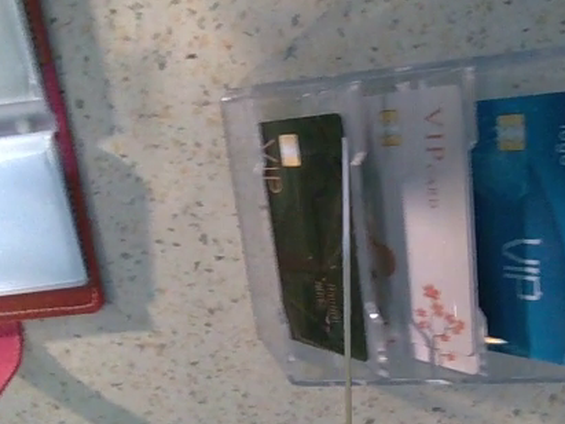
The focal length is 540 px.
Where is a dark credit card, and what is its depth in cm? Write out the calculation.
Pixel: (303, 153)
Edges: (301, 119), (317, 345)
Size in the image = sqrt((317 - 301)**2 + (345 - 119)**2) = 227 px
True size ~ 8.3 cm
Depth = focal length * true size / size in the image = 540 * 8.3 / 227 = 19.7 cm
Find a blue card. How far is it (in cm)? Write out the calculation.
Pixel: (540, 142)
Edges: (535, 358), (537, 95)
Size in the image = sqrt((537 - 535)**2 + (358 - 95)**2) = 263 px
True size ~ 8.4 cm
Depth = focal length * true size / size in the image = 540 * 8.4 / 263 = 17.2 cm
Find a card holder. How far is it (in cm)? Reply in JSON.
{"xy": [0, 255], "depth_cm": 21.6}
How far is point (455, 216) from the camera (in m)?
0.168
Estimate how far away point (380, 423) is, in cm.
24.7
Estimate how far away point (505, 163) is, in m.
0.170
